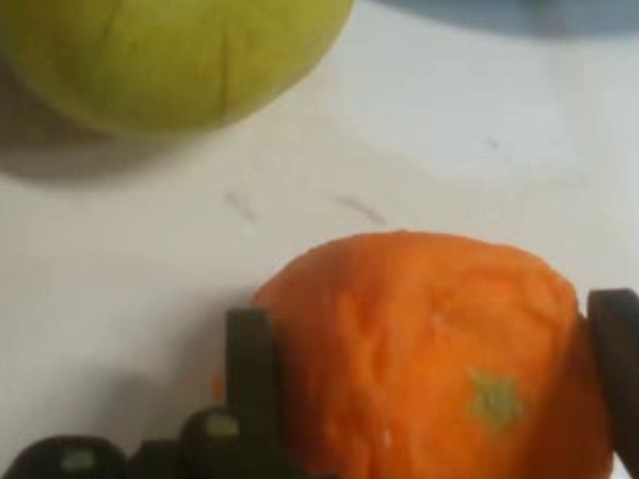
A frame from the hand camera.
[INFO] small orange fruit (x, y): <445, 388>
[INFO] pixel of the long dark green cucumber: Not visible
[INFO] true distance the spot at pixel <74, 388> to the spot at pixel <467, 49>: 11.3 cm
